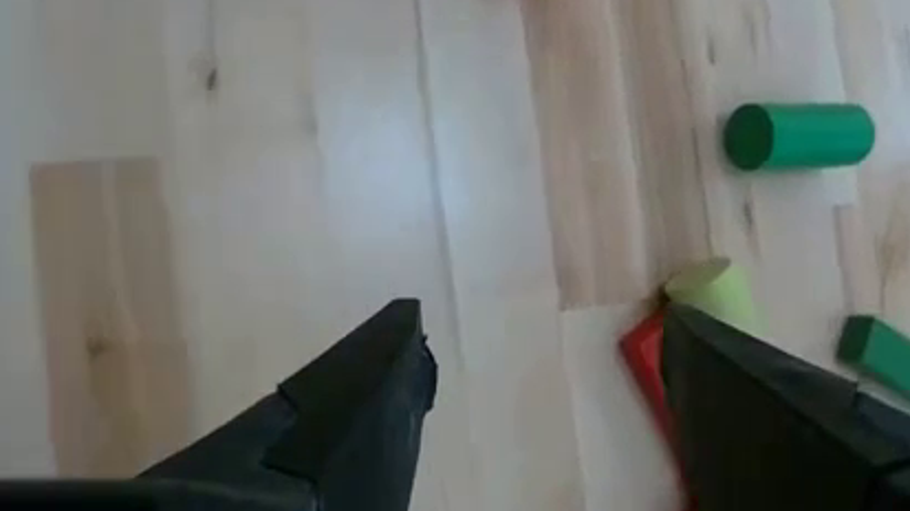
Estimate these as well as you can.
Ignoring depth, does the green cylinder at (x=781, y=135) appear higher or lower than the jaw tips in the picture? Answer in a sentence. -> In the picture, the green cylinder at (x=781, y=135) appears higher than the jaw tips.
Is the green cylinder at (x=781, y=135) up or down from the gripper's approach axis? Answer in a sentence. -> The gripper should go down.
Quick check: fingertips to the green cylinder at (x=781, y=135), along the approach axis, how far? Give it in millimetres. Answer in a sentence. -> The green cylinder at (x=781, y=135) is 197 millimetres ahead.
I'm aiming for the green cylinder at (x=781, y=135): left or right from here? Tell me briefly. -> Right for the green cylinder at (x=781, y=135).
